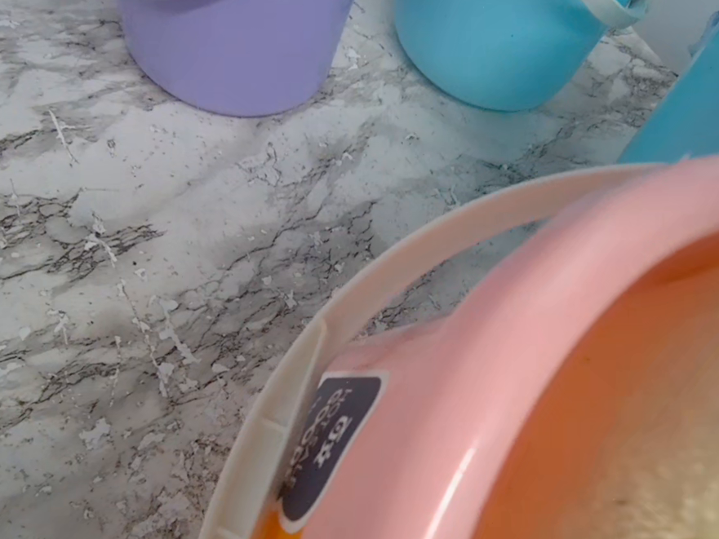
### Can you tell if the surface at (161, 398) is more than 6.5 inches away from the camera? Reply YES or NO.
YES

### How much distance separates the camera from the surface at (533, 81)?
approx. 19 inches

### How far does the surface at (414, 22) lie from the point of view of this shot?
approx. 19 inches

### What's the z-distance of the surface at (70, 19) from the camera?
approx. 17 inches

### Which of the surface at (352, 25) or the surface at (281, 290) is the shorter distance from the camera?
the surface at (281, 290)

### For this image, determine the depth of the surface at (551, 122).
approx. 21 inches

